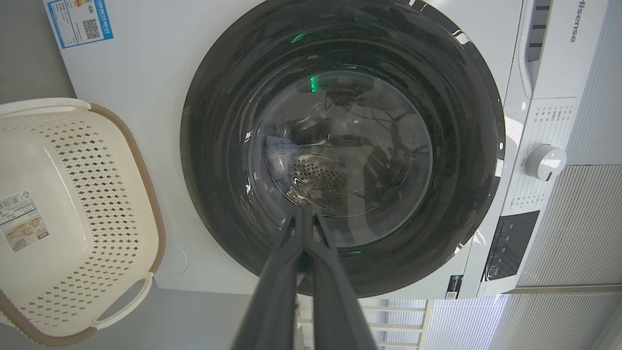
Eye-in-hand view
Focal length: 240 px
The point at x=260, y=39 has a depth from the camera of 28.7cm.
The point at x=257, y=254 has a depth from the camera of 39.9cm.
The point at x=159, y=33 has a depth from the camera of 32.6cm.
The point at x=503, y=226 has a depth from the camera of 35.4cm.
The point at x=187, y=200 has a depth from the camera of 43.0cm.
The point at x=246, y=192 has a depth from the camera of 38.7cm.
